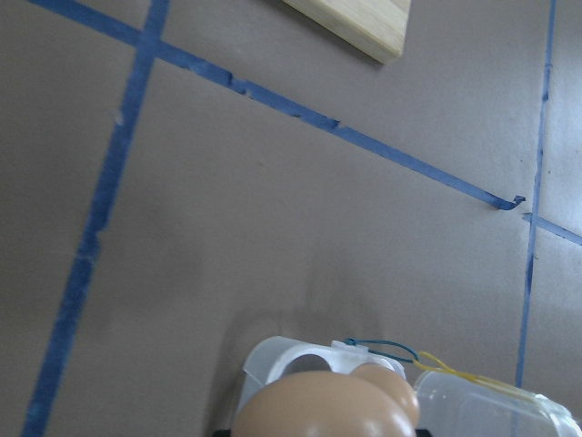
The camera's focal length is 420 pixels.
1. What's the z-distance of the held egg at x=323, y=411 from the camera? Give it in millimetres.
Its depth is about 142 millimetres.
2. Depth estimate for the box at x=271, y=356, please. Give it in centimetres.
Depth: 23.4 centimetres.
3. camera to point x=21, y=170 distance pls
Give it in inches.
The camera is 7.5 inches from point x=21, y=170.
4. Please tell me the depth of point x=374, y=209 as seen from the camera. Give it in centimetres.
30.9 centimetres.
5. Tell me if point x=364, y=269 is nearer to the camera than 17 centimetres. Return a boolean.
false
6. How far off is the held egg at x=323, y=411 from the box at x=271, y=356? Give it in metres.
It comes to 0.095 metres.
